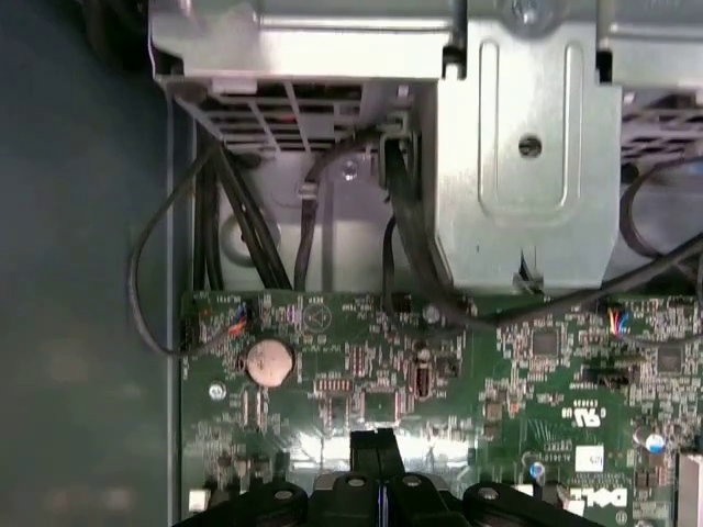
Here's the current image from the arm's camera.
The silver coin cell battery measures 0.8 inches across.
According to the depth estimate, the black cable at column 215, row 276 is 8.0 inches from the camera.
